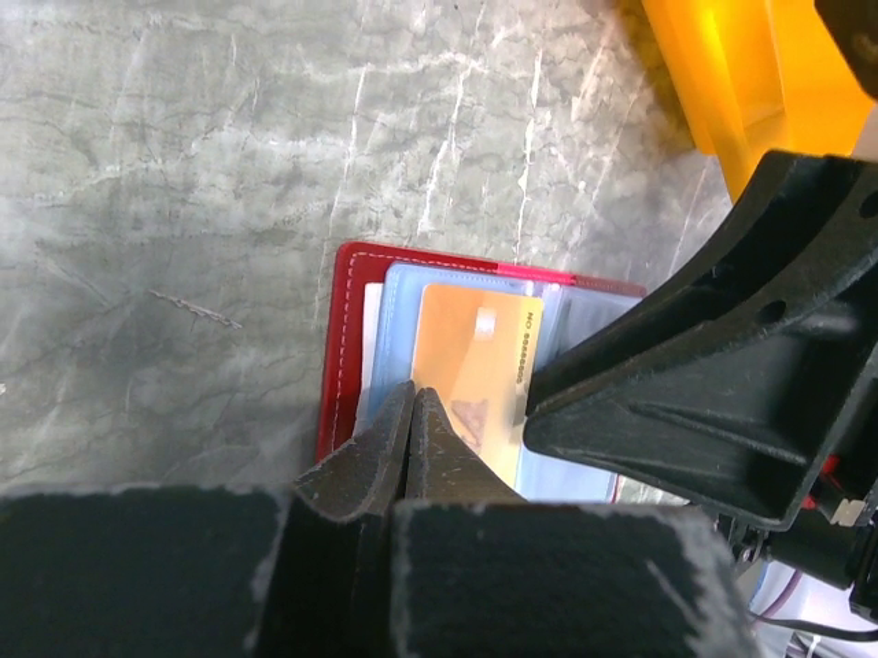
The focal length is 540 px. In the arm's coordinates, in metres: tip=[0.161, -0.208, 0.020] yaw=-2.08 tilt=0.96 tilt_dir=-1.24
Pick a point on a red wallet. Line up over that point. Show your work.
Red wallet: at (350, 329)
Spot straight below the gripper: (389, 385)
Gap right in the image ≈ -0.013 m
Gap up in the image ≈ 0.019 m
Image right, in the arm's axes = (cos(yaw), sin(yaw)) = (cos(-2.08), sin(-2.08)) = (-0.487, -0.873)
Image up, in the arm's axes = (-sin(yaw), cos(yaw)) = (0.873, -0.487)
Move = gap right × image right + gap up × image up = -0.013 × (-0.487, -0.873) + 0.019 × (0.873, -0.487) = (0.023, 0.002) m
Target = tip + move = (0.161, -0.208) + (0.023, 0.002) = (0.184, -0.206) m
Length of the move = √(0.023² + 0.002²) = 0.023 m
Lined up to begin with (within 0.02 m)? 0.023 ≥ 0.02, so no
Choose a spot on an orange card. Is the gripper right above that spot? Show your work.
Orange card: at (473, 355)
Spot straight below the gripper: (389, 385)
Gap right in the image ≈ 0.029 m
Gap up in the image ≈ 0.006 m
Image right, in the arm's axes = (cos(yaw), sin(yaw)) = (cos(-2.08), sin(-2.08)) = (-0.487, -0.873)
Image up, in the arm's axes = (-sin(yaw), cos(yaw)) = (0.873, -0.487)
Move = gap right × image right + gap up × image up = 0.029 × (-0.487, -0.873) + 0.006 × (0.873, -0.487) = (-0.009, -0.028) m
Target = tip + move = (0.161, -0.208) + (-0.009, -0.028) = (0.152, -0.236) m
Length of the move = √((-0.009)² + (-0.028)²) = 0.029 m
Lined up (within 0.02 m)? 0.029 ≥ 0.02, so no
